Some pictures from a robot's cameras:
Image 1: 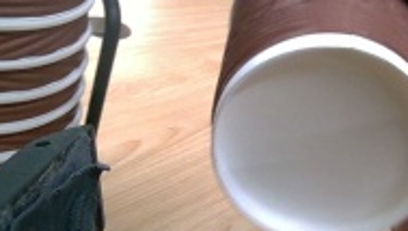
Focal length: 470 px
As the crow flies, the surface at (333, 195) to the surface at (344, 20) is 0.05 m.
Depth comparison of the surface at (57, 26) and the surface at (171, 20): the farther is the surface at (171, 20).
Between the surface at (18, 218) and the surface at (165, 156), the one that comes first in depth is the surface at (18, 218).
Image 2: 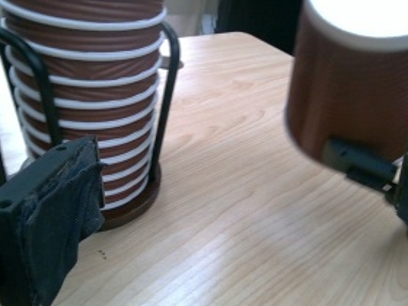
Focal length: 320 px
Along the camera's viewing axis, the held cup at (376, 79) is 0.14 m out.
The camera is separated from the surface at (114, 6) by 0.15 m.
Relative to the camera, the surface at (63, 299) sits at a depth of 0.19 m.
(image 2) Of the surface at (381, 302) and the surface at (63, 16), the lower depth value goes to the surface at (63, 16).
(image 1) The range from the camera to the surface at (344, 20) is 0.12 m.
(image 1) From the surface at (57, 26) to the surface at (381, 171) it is 0.12 m.
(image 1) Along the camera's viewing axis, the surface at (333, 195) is 0.13 m out.
